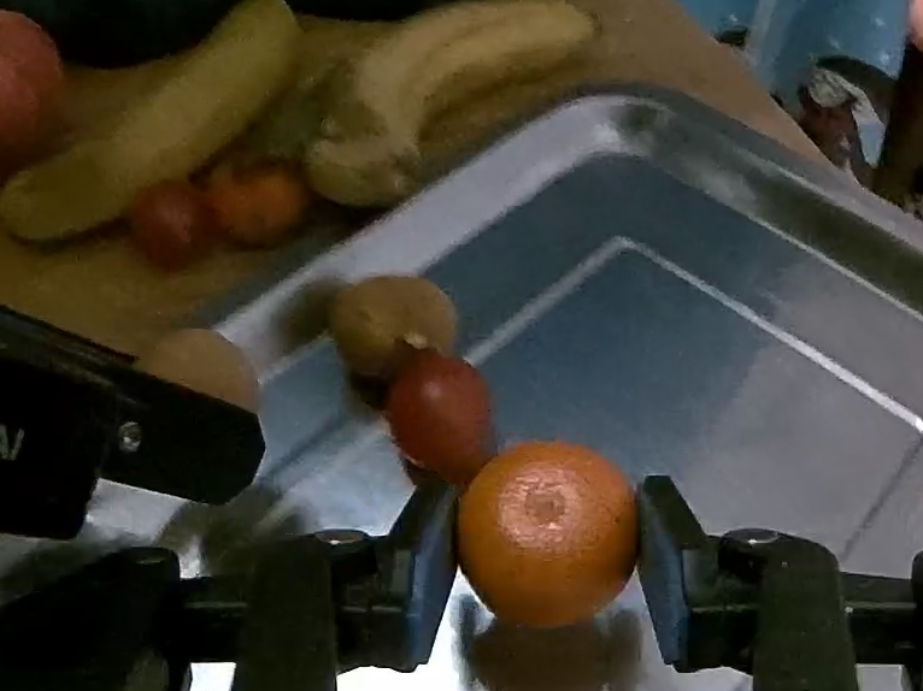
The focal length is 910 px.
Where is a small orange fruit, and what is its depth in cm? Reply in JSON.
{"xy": [546, 521], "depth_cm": 13.3}
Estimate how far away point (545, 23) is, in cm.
30.0
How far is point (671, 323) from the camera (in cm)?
23.7
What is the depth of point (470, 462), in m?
0.197
